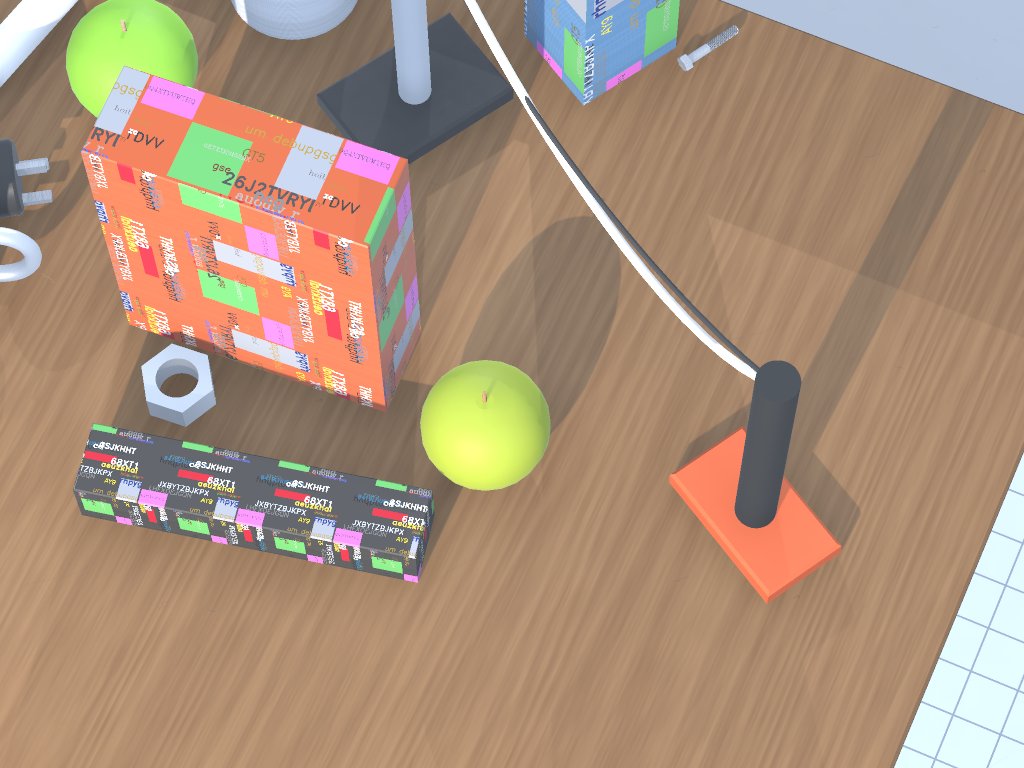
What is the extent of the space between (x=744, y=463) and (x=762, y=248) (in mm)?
199

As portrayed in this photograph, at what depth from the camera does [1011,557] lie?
2.646m

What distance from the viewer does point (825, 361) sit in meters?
1.759

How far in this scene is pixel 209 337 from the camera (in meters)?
1.743

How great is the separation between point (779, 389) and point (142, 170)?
0.350 meters

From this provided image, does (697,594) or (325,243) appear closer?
(325,243)

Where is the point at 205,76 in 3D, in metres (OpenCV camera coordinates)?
(-0.187, -0.187, 1.841)

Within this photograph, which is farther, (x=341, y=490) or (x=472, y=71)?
(x=472, y=71)

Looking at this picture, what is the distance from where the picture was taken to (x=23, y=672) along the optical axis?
168.3cm

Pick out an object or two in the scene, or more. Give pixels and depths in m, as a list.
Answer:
- bolt (706, 48): 1.838 m
- nut (169, 367): 1.747 m

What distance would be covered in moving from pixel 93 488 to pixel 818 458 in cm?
41.2

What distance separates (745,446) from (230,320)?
1.004ft

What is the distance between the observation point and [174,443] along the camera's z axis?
169.8 centimetres

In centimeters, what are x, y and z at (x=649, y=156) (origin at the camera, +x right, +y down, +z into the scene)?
(8.3, -13.7, 181.6)

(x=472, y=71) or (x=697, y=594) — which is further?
(x=472, y=71)

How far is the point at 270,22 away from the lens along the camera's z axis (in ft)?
6.025

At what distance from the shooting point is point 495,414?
1.673m

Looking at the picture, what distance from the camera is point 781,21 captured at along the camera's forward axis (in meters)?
2.547
